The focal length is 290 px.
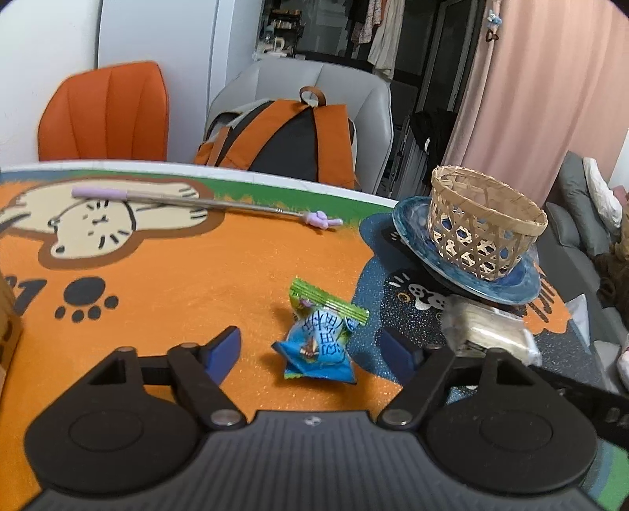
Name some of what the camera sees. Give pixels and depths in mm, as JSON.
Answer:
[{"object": "long purple-handled stick", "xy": [197, 203], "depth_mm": 261}, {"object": "woven basket", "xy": [482, 224], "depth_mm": 186}, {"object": "orange backpack", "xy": [287, 138], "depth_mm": 544}, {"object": "blue plate", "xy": [523, 283], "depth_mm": 204}]

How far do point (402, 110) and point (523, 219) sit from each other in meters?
2.939

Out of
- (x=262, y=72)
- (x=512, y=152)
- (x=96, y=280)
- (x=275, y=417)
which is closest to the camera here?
(x=275, y=417)

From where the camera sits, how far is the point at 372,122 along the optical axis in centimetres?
56.7

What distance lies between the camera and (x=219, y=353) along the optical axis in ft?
0.364

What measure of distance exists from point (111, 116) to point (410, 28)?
2.795 meters

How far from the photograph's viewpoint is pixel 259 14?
892 millimetres

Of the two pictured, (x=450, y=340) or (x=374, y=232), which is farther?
(x=374, y=232)

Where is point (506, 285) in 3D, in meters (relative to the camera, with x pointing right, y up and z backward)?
(0.157, -0.019, -0.198)

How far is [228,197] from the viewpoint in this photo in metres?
0.287

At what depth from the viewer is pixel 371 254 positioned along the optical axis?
246mm

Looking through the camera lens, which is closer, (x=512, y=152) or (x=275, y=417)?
(x=275, y=417)

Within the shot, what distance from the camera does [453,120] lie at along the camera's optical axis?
4.200 ft

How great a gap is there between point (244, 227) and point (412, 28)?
3.075 meters

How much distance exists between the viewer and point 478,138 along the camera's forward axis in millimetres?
1145

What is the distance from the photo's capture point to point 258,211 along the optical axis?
264mm

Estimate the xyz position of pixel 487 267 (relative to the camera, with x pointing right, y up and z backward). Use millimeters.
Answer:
(143, -4, -209)

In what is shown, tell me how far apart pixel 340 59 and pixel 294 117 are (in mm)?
2500
